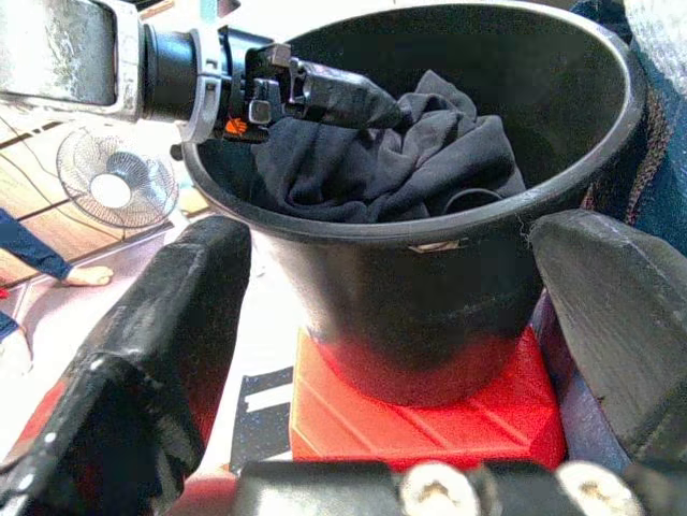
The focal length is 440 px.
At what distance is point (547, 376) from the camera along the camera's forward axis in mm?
422

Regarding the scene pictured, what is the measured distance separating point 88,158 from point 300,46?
1.067m

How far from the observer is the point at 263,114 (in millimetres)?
238

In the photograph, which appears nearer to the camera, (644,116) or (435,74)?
(644,116)

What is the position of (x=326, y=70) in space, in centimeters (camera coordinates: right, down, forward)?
(-1.0, -10.9, 26.1)

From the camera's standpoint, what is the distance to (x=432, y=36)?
41.2 centimetres

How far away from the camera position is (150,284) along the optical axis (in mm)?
64

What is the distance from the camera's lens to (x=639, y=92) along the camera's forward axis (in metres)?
0.234

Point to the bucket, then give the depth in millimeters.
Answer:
(558, 195), 201 millimeters

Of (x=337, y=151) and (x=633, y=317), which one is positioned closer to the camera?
(x=633, y=317)

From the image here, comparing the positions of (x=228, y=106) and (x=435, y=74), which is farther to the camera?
(x=435, y=74)

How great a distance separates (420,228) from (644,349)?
0.128 metres

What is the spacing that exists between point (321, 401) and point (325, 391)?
11 millimetres

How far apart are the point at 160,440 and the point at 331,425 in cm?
42.1

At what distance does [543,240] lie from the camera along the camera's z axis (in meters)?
0.099

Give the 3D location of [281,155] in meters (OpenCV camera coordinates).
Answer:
(-0.046, -0.072, 0.327)

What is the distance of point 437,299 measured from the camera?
257 mm

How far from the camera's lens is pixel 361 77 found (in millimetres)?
289
